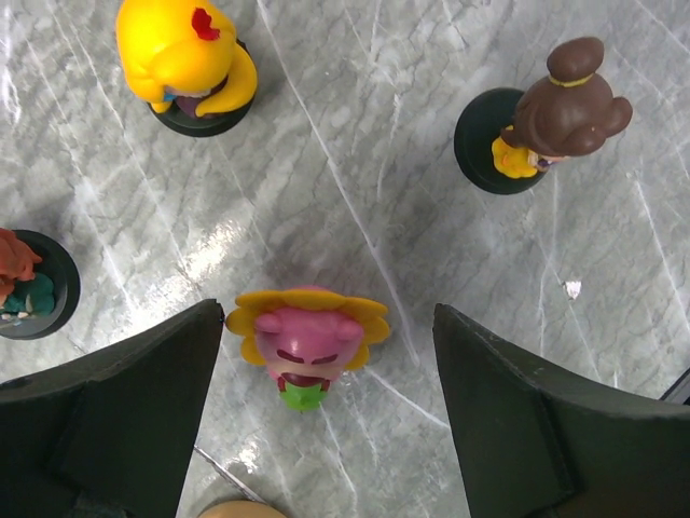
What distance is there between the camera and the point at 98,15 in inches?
6.77

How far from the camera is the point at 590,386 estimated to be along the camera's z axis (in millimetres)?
78

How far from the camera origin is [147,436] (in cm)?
9.4

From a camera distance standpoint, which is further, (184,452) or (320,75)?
(320,75)

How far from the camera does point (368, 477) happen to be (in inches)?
7.80

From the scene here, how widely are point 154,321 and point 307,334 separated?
0.087 meters

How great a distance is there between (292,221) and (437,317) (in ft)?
0.253

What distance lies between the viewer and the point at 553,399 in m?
0.066

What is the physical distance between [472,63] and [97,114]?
0.534 feet

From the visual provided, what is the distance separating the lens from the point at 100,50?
17.3cm

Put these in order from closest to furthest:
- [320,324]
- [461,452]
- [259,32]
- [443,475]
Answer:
1. [461,452]
2. [320,324]
3. [259,32]
4. [443,475]

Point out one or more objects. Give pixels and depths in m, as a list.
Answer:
- pink toy [307, 343]: 0.135 m
- yellow toy [185, 54]: 0.121 m
- marbled counter [356, 183]: 0.186 m
- brown-haired toy [561, 108]: 0.137 m
- red-haired toy [16, 275]: 0.149 m

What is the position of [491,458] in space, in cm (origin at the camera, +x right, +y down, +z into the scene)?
(3.2, 4.3, 9.1)

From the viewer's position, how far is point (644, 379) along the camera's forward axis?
0.672 feet

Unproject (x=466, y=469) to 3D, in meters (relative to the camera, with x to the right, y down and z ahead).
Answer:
(0.032, 0.054, 0.109)

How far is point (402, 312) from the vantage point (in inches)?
7.58

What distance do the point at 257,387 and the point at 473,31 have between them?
185mm

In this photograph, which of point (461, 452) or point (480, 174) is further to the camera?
point (480, 174)
